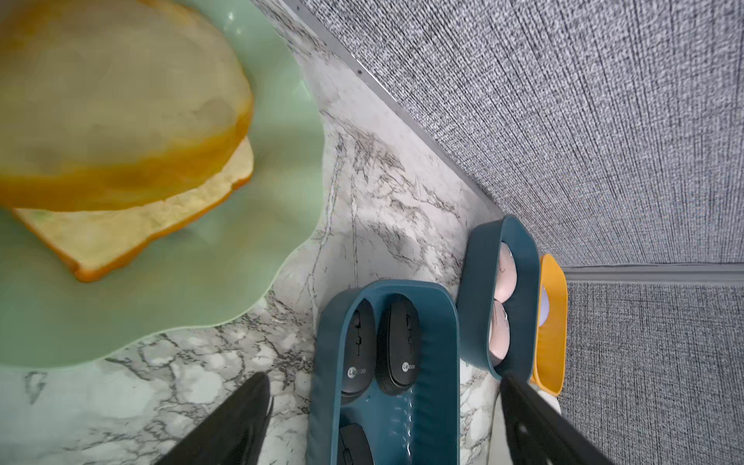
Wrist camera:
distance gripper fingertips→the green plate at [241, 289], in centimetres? approx. 12.0 cm
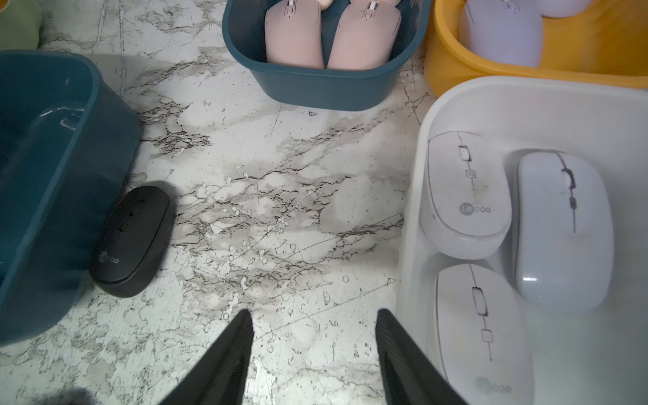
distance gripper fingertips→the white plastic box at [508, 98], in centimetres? approx. 18.8 cm
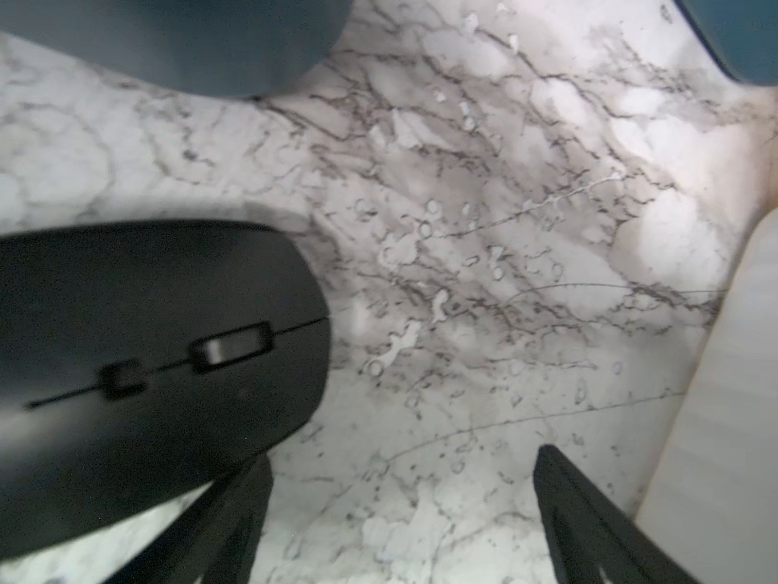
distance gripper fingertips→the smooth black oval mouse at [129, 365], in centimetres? approx. 7.4 cm
